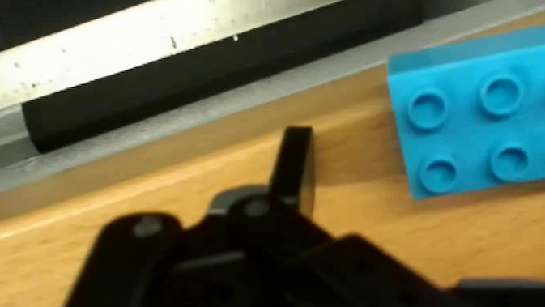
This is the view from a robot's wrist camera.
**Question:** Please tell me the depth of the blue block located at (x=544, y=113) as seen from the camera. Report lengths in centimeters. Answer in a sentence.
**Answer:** The z-distance from the camera to the blue block located at (x=544, y=113) is 12.5 centimetres.

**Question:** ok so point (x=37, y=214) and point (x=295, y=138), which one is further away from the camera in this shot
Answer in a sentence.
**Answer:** Of point (x=37, y=214) and point (x=295, y=138), the more remote from the camera is point (x=37, y=214).

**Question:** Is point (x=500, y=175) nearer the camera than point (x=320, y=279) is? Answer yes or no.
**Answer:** No.

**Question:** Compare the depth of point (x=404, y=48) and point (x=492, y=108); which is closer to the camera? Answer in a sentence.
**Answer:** Comparing point (x=404, y=48) and point (x=492, y=108), the smaller distance from the camera belongs to point (x=492, y=108).

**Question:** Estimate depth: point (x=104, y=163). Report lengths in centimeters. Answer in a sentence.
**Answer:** As far as I can tell, point (x=104, y=163) is 20.5 centimetres from the camera.

